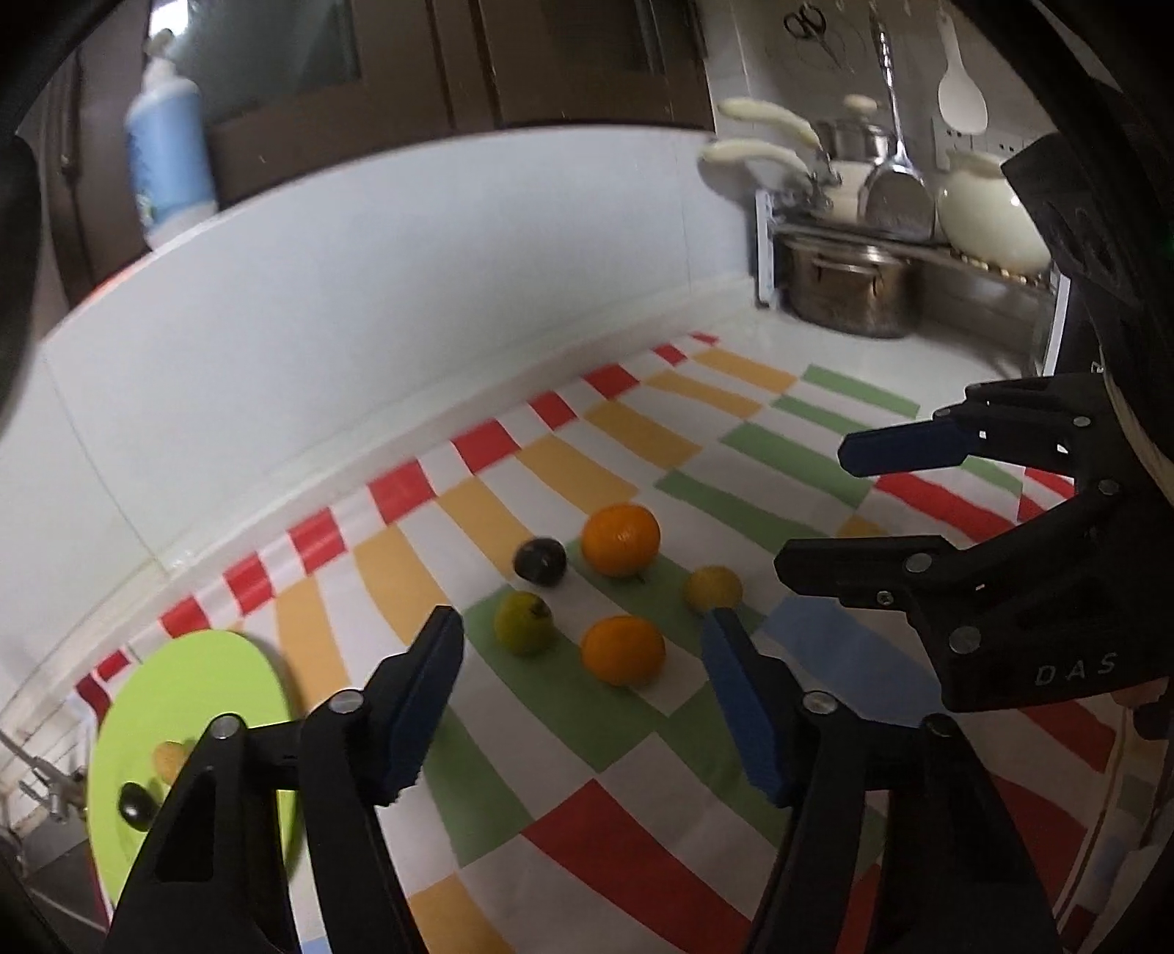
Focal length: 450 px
> Can I get the width of the small orange located at x=621, y=650? Reply in plain English.
My estimate is 3.4 cm.
> how far is it the small orange located at x=621, y=650 to the dark fruit located at x=540, y=561
Reply in plain English.
It's about 6.9 cm.
> Let me know the depth of the green fruit located at x=523, y=624. Reply in plain English.
Its depth is about 19.2 cm.
> is the green fruit located at x=523, y=624 thinner than 1.2 cm across
Write 1 for yes and 0 for no.
0
> Estimate how far from the lens the small orange located at x=621, y=650 is. Reply in plain English.
Roughly 17.2 cm.
> Looking at this photo, what's the depth of the dark fruit located at x=540, y=561? Reply in plain English.
Close to 22.3 cm.
